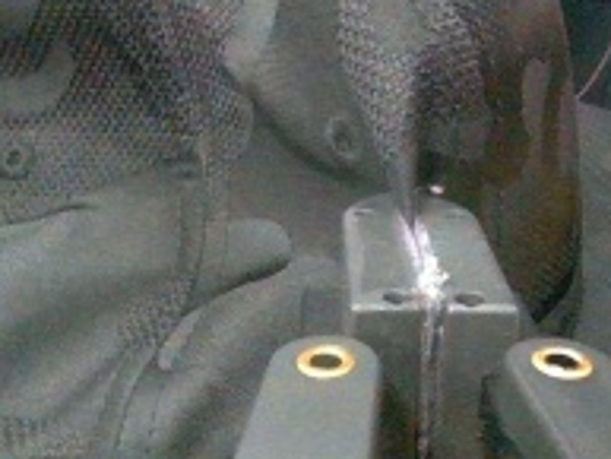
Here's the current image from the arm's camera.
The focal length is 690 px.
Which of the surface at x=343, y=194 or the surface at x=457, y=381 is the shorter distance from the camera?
The surface at x=457, y=381.

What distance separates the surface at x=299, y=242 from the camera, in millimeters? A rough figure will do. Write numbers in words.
One hundred thirty-two millimetres.

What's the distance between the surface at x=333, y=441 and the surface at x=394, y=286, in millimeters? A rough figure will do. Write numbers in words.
Twenty-eight millimetres.

